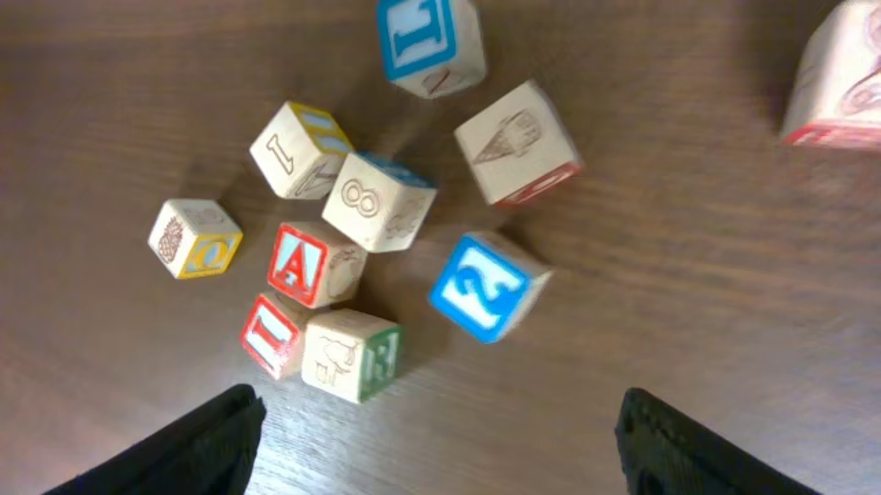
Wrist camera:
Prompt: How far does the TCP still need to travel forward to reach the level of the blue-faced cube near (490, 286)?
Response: 6.9 cm more.

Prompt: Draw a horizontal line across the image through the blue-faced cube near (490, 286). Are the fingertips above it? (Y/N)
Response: N.

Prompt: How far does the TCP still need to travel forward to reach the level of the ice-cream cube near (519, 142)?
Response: 8.4 cm more.

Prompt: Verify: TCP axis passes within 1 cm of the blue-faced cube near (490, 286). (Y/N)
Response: N

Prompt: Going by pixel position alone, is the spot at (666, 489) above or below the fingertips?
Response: In the image, the spot at (666, 489) is below the fingertips.

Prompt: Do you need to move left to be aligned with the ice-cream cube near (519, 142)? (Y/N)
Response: N

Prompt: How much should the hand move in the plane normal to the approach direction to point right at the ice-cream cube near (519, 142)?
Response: Move 2.8 cm right and 4.0 cm up.

